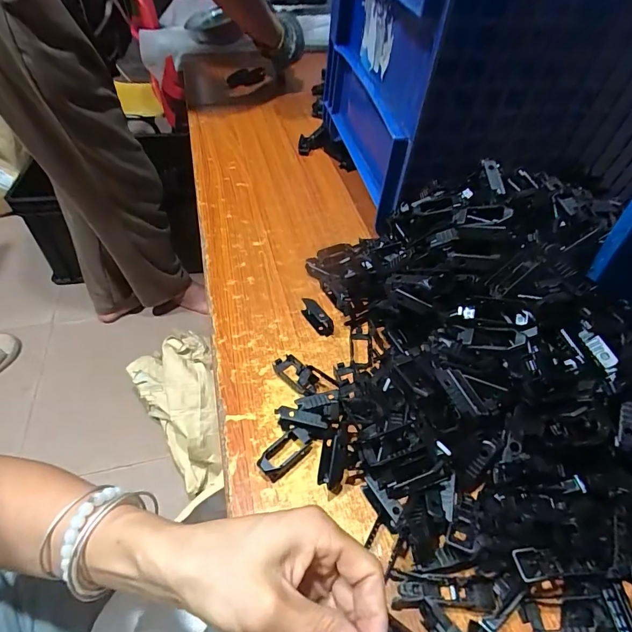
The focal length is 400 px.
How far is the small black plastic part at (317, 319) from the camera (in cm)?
44.4
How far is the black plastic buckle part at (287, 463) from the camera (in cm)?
33.5
